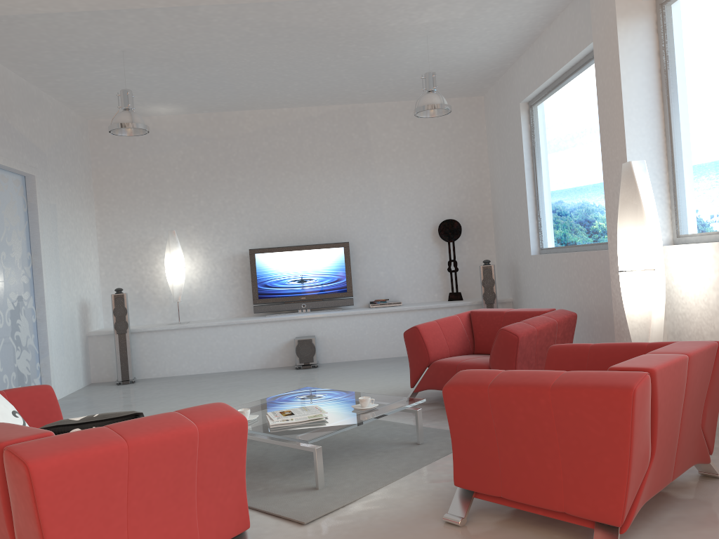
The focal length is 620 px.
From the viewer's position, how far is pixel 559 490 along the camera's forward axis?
2575mm

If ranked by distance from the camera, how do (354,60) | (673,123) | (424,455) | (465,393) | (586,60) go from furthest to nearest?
(354,60) > (586,60) > (673,123) > (424,455) > (465,393)

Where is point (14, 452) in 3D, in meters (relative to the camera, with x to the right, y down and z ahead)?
(-1.08, 0.57, 1.96)

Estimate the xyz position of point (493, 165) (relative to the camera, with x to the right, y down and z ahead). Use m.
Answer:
(1.85, -1.45, 8.63)

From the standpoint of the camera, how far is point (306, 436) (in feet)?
11.4

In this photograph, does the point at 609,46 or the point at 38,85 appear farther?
the point at 38,85

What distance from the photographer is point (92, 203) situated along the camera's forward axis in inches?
332

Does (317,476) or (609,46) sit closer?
(317,476)

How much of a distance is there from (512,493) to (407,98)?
6804 millimetres

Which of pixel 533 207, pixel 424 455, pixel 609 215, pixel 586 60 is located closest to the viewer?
pixel 424 455

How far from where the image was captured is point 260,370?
25.8ft

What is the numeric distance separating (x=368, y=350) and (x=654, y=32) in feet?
16.3

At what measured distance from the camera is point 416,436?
4345 millimetres

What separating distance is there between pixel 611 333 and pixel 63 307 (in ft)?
19.4

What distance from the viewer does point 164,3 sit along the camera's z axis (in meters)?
4.67

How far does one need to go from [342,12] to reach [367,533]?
14.6ft

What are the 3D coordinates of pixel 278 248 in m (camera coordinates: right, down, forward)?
(-1.10, -0.29, 8.42)

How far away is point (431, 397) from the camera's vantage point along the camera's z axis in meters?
5.58

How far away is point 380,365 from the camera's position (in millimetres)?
7594

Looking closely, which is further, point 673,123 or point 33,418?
point 673,123

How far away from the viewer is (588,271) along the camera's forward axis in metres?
5.83

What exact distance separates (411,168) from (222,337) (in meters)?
3.48

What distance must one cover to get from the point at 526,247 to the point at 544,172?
949 millimetres
